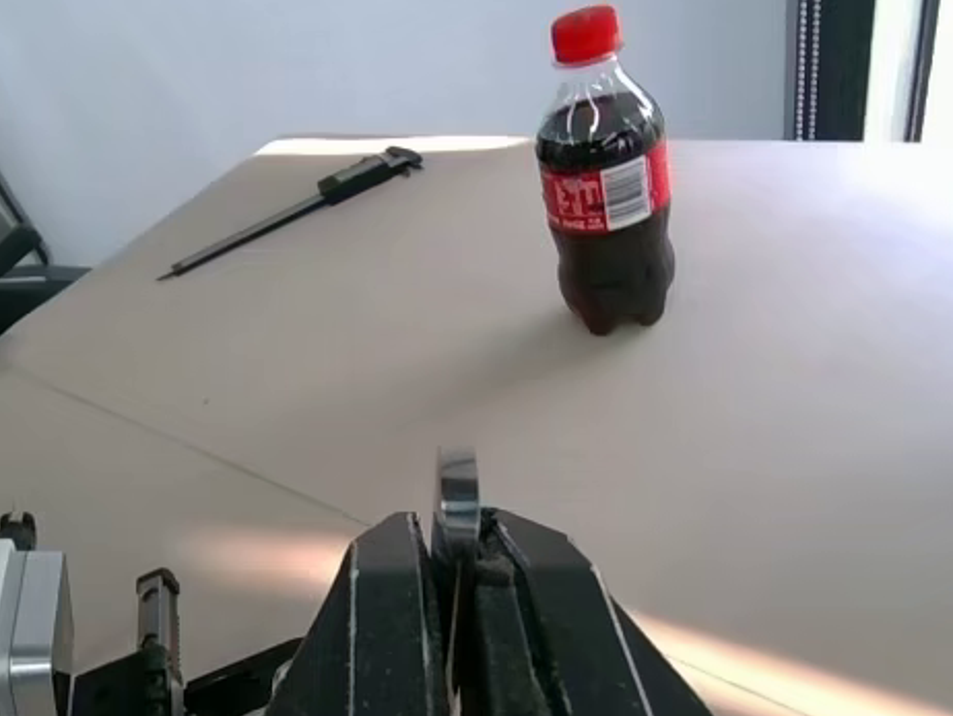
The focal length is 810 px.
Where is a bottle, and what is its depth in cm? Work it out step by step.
Position in the image: (605, 170)
Opposite edges: (541, 180), (667, 158)
Apparent size = sqrt((667 - 541)**2 + (180 - 158)**2) = 128 px
Real size ~ 5.5 cm
Depth = focal length * real size / apparent size = 810 * 5.5 / 128 = 34.8 cm
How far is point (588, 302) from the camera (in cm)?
39.7
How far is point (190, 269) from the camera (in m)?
0.653
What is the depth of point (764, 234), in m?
0.434
